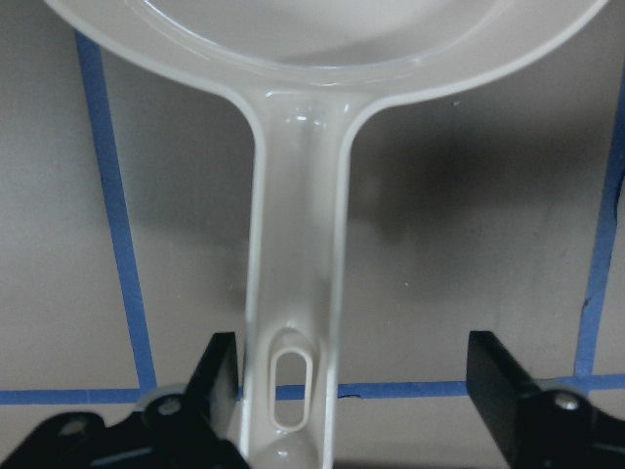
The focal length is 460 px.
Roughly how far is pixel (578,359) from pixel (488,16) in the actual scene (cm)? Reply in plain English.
Taking depth into account, pixel (578,359) and pixel (488,16) are 18.2 cm apart.

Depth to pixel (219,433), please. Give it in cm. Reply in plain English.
Pixel (219,433) is at a depth of 11.6 cm.

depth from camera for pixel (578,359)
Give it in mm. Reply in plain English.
The range from the camera to pixel (578,359) is 245 mm.

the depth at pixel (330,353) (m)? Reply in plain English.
Relative to the camera, pixel (330,353) sits at a depth of 0.154 m.

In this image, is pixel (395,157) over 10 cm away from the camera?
yes

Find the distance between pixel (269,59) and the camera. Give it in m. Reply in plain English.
Pixel (269,59) appears at a camera distance of 0.194 m.

